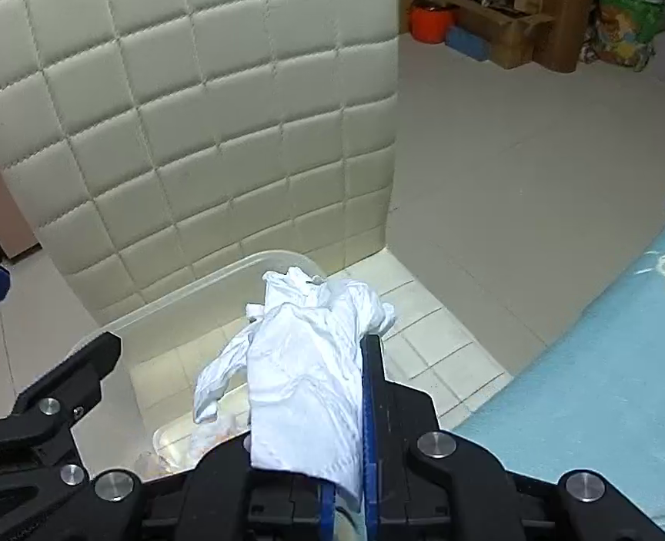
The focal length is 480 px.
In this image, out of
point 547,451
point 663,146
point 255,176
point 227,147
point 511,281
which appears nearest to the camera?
point 547,451

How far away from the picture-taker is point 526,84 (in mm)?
1789

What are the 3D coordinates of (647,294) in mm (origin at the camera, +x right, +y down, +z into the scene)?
(183, 16, 234)

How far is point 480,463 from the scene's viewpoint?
7.6 centimetres

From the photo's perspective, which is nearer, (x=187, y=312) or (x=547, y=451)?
(x=547, y=451)

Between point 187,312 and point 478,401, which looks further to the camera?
point 478,401

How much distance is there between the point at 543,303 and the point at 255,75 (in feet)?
3.287

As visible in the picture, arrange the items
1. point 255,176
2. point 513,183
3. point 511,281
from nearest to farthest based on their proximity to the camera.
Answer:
point 255,176
point 511,281
point 513,183

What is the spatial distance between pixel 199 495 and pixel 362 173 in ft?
1.561

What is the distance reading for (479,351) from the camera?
0.560m

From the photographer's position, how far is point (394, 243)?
128.2 centimetres

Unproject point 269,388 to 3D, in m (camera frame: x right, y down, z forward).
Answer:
(-0.013, 0.024, 0.096)

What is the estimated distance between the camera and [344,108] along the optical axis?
44.9 centimetres

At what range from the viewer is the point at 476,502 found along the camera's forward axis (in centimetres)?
6.7

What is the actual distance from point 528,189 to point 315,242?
41.76 inches

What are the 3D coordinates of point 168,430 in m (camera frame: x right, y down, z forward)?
(-0.182, 0.178, 0.486)

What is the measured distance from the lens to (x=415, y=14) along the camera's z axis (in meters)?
1.978

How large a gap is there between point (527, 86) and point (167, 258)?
1808 mm

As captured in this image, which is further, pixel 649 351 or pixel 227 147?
pixel 227 147

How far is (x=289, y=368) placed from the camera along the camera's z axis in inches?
4.02

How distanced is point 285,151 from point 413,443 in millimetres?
407

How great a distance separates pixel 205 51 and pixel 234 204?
0.534 ft

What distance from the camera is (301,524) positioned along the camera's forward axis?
71 mm
